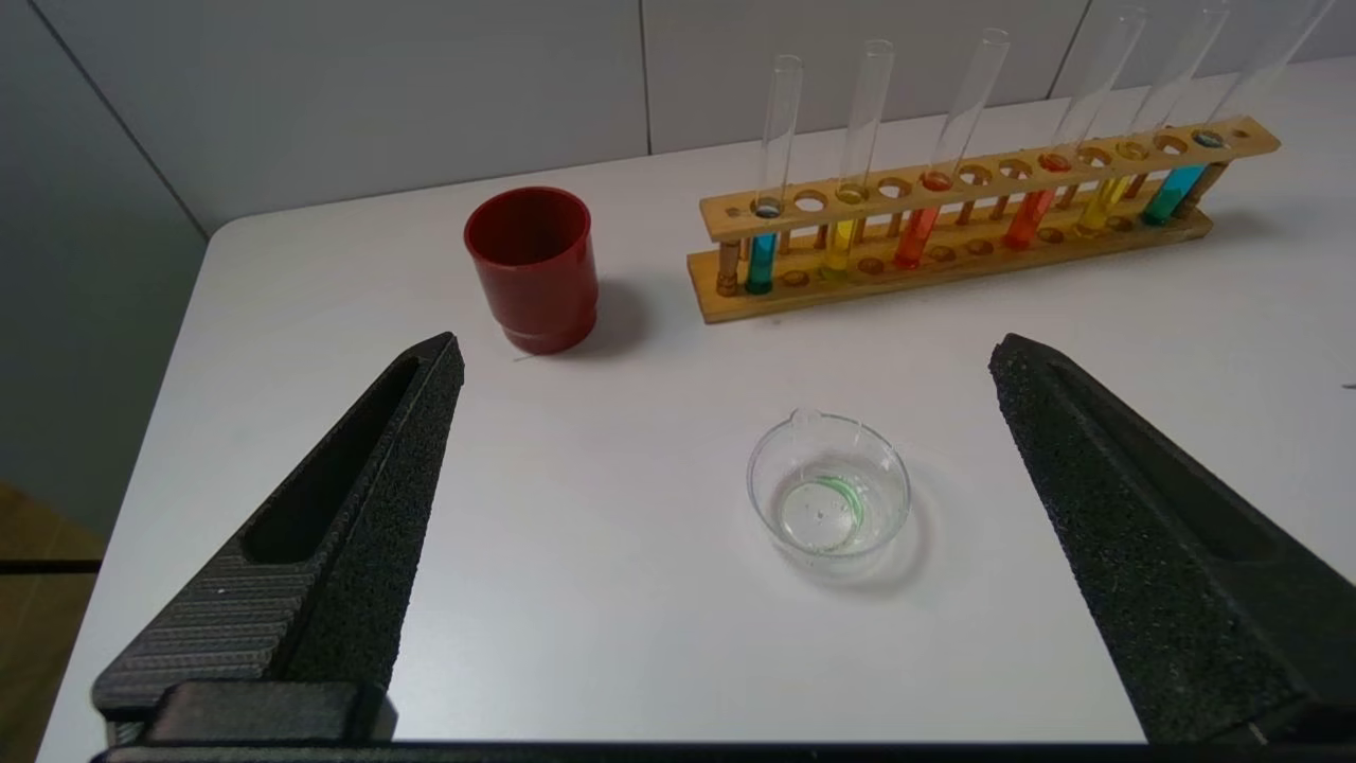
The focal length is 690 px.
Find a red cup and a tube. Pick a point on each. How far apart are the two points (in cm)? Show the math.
Red cup: pixel (530, 245), depth ≈ 49.4 cm
Tube: pixel (934, 173), depth ≈ 44.9 cm
Gap across the image ≈ 27.9 cm
Depth gap = 49.4 - 44.9 = 4.5 cm
Total distance = sqrt(gap across the image^2 + depth gap^2) = sqrt(27.9^2 + 4.5^2) = 28.3 cm
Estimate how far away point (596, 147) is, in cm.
62.7
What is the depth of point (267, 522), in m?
0.080
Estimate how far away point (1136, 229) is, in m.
0.521
